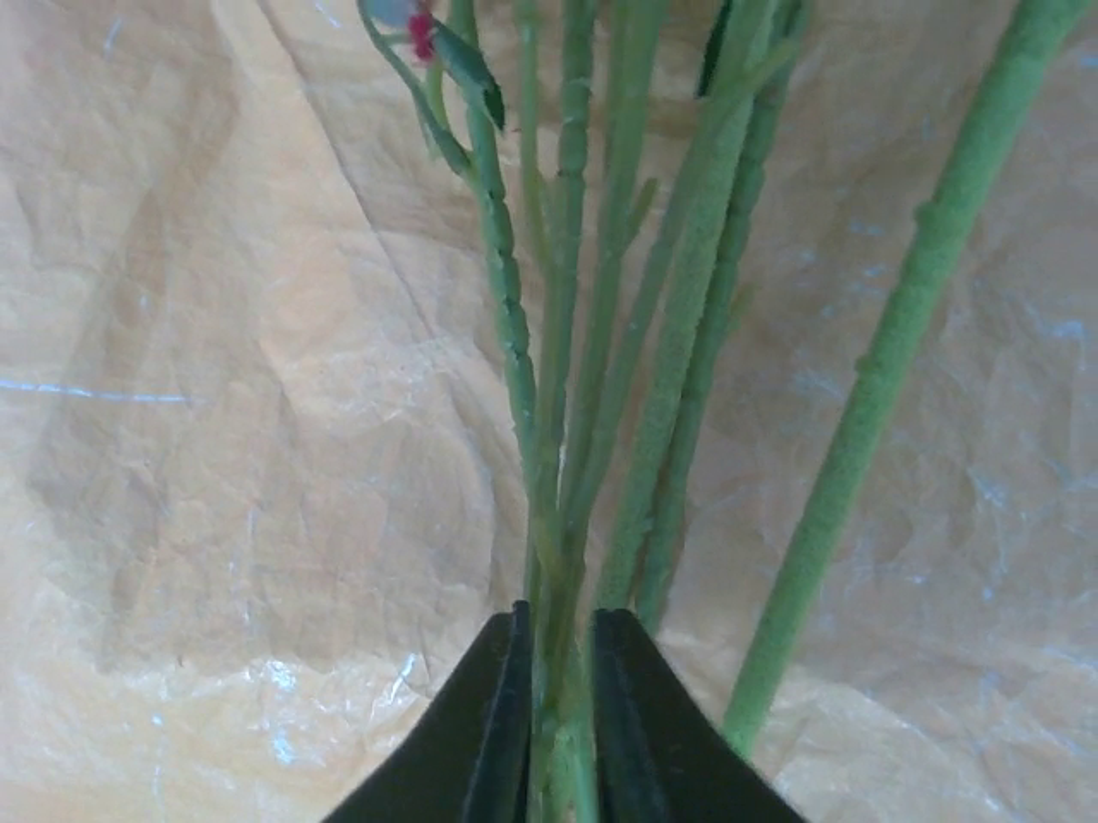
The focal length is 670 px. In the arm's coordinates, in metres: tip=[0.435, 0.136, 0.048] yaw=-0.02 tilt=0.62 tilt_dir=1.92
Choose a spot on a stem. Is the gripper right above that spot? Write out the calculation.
Stem: pixel (1038, 26)
Spot straight below the gripper: (597, 615)
Offset right in the picture: about 0.079 m
Offset up in the picture: about 0.101 m
Picture right, in the arm's axes = (cos(yaw), sin(yaw)) = (cos(-0.02), sin(-0.02)) = (1.000, -0.020)
Picture up, in the arm's axes = (-sin(yaw), cos(yaw)) = (0.020, 1.000)
Move = offset right * picture right + offset up * picture up = 0.079 * (1.000, -0.020) + 0.101 * (0.020, 1.000) = (0.081, 0.099) m
New position = tip + move = (0.435, 0.136) + (0.081, 0.099) = (0.516, 0.235) m
Distance to move = sqrt(0.081^2 + 0.099^2) = 0.128 m
Lined up (within 0.02 m)? 0.128 >= 0.02, so no
